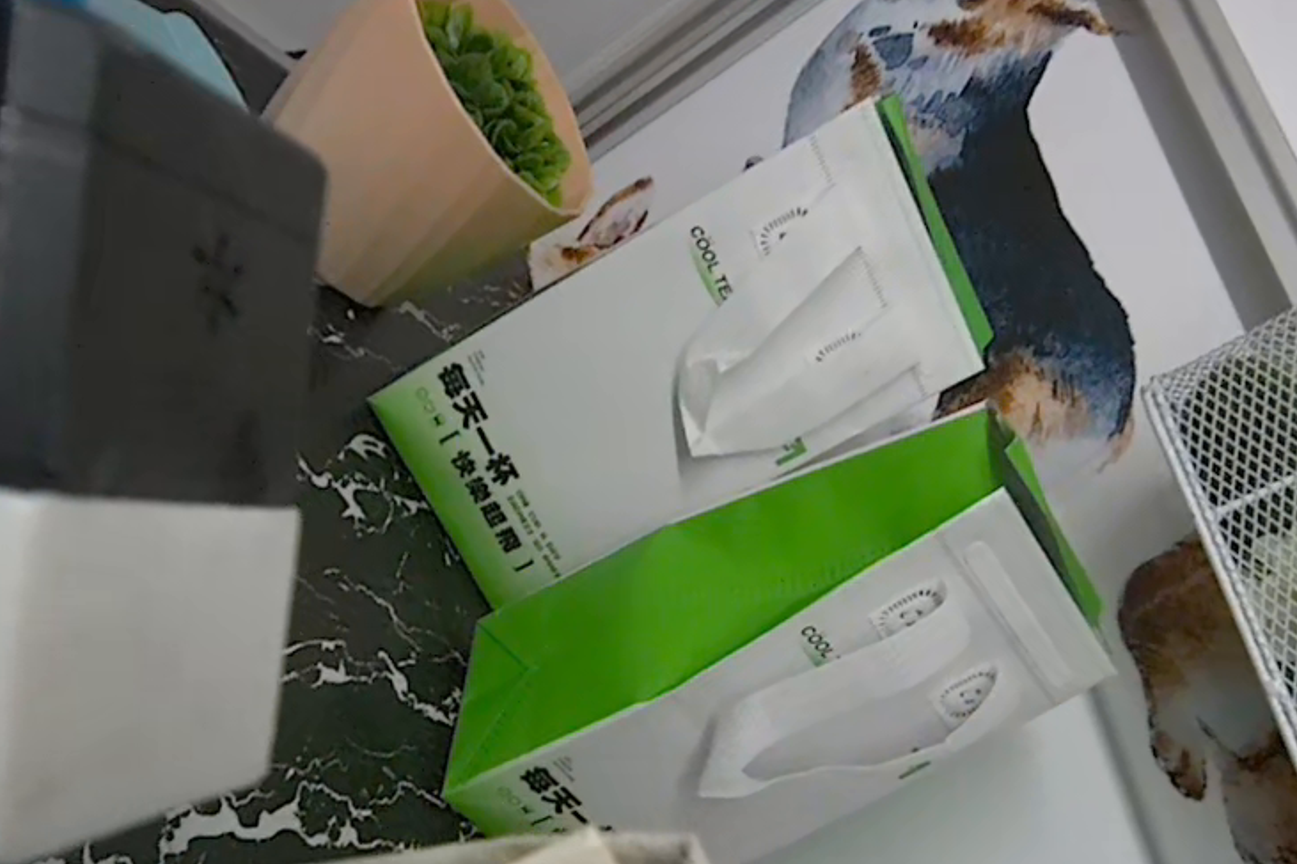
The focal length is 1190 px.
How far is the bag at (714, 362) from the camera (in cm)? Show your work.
Real span ≈ 26.2 cm
Opposite edges: (439, 519), (945, 232)
Apparent span = sqrt((945 - 439)^2 + (519 - 232)^2) = 582 px
Depth = focal length * real span / apparent span = 1190 * 26.2 / 582 = 53.6 cm
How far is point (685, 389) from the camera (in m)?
0.522
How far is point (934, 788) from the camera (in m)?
0.628
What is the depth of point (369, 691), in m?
0.493
